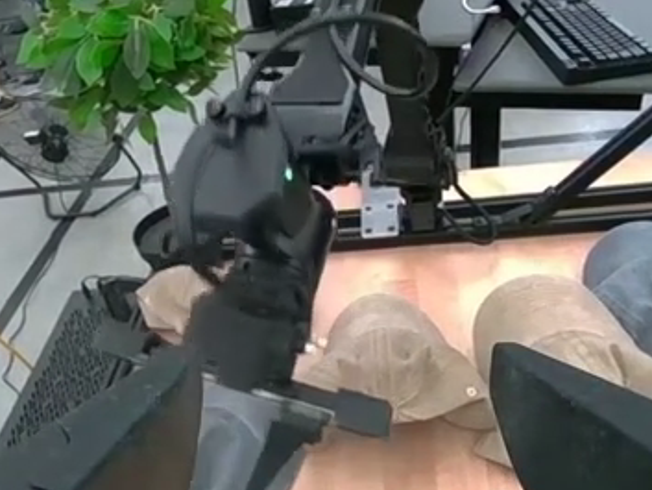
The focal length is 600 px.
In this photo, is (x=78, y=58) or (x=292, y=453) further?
(x=78, y=58)

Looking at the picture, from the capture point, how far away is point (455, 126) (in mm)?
1130

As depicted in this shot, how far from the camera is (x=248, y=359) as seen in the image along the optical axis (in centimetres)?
34.3

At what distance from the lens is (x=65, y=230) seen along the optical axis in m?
2.72

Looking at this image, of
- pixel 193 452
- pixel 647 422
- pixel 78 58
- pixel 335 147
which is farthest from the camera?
pixel 78 58

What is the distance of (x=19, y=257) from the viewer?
258.6 centimetres

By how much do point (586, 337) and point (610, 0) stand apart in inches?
36.32

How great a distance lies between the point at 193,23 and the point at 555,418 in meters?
0.57

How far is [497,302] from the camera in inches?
25.29

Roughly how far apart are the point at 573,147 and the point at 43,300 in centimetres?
224.3

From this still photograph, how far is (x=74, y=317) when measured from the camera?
123.7 cm

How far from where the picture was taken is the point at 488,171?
0.95 m

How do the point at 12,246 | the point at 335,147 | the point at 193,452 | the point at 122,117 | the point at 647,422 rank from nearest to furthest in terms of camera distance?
the point at 647,422 → the point at 193,452 → the point at 335,147 → the point at 122,117 → the point at 12,246

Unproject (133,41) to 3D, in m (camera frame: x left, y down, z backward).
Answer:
(0.175, -0.184, -0.533)

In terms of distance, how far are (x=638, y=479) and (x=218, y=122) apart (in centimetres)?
28.7

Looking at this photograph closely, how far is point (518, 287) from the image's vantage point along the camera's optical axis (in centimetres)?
63.7

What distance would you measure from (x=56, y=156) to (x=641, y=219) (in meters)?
2.55

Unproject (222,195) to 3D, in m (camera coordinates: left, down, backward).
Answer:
(0.055, -0.026, -0.313)

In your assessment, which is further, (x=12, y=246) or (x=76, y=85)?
(x=12, y=246)

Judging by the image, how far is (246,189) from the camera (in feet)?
1.02

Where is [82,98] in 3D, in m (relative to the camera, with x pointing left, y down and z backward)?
(0.237, -0.141, -0.566)

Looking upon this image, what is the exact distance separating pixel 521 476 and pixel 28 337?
236.5 cm

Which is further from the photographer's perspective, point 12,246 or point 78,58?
point 12,246
